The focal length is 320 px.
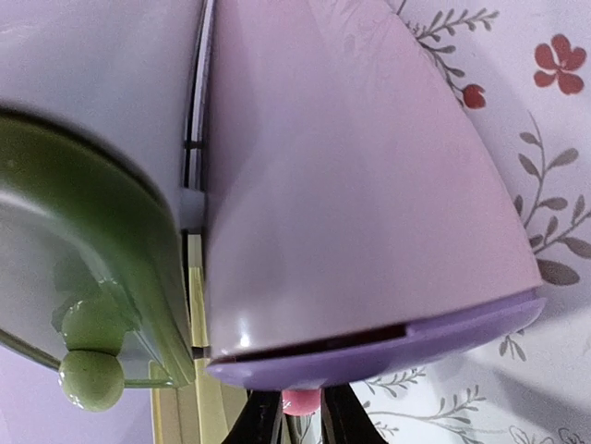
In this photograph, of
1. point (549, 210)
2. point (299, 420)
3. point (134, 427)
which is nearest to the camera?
point (549, 210)

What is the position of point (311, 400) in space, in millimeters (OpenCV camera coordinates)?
(6, 69, 108)

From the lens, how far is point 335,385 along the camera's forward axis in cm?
7.7

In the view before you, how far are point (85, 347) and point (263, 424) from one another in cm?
6.3

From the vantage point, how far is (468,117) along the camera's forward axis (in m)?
0.08

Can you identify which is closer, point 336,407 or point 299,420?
point 336,407

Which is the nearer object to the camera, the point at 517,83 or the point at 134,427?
the point at 517,83

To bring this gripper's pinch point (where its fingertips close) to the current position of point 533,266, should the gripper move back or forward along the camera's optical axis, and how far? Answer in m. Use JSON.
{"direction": "back", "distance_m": 0.033}

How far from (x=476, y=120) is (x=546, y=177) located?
2.9 centimetres

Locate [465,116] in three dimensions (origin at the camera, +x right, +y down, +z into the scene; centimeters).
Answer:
(4.9, -3.1, 8.0)

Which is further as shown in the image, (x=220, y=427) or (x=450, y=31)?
(x=220, y=427)

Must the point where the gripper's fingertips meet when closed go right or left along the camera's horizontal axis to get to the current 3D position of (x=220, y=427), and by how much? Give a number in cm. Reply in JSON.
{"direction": "left", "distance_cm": 5.9}

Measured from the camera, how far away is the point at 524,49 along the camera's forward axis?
0.201 feet

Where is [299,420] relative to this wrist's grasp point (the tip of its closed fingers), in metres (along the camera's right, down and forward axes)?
(0.001, 0.118, 0.138)

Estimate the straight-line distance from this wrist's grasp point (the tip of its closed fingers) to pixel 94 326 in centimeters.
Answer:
6.5

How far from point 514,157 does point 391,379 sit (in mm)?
100

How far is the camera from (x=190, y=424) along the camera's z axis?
0.675 feet

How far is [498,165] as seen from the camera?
7.4 centimetres

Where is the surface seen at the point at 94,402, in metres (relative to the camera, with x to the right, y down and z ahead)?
(-0.065, 0.058, 0.075)

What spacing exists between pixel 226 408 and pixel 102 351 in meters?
0.16

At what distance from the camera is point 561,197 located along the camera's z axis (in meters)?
0.06

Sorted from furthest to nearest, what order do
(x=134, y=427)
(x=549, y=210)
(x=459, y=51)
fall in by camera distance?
(x=134, y=427) → (x=459, y=51) → (x=549, y=210)

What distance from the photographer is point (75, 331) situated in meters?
0.07

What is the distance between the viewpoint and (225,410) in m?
0.21

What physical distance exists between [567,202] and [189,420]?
0.27m

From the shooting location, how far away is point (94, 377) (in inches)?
3.00

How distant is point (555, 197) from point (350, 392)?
7.2 cm
